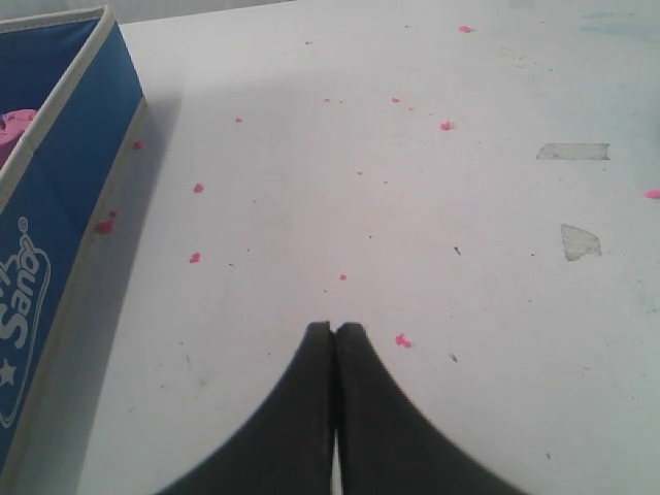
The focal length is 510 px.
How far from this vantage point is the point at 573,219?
13.01 inches

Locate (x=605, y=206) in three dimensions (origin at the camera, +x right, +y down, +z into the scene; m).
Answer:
(0.181, -0.012, 0.335)

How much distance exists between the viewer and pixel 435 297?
295 mm

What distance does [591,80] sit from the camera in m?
0.45

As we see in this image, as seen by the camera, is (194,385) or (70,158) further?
(70,158)

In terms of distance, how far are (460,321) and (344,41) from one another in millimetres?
374

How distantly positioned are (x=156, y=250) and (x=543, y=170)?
0.28 metres

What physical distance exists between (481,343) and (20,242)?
24.8 centimetres

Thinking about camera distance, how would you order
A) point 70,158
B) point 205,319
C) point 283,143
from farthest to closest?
point 283,143 → point 70,158 → point 205,319

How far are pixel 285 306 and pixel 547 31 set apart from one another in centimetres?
41.7

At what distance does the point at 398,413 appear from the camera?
0.08 metres

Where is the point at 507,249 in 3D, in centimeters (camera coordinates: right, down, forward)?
(11.1, 1.5, 31.6)

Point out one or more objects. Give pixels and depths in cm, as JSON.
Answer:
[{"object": "blue box", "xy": [62, 197], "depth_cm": 32.3}]

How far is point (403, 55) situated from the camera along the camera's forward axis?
517 mm

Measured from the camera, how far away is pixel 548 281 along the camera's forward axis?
0.971ft

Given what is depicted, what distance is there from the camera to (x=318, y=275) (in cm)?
31.5

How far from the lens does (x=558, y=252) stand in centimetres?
31.1

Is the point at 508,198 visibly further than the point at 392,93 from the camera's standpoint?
No
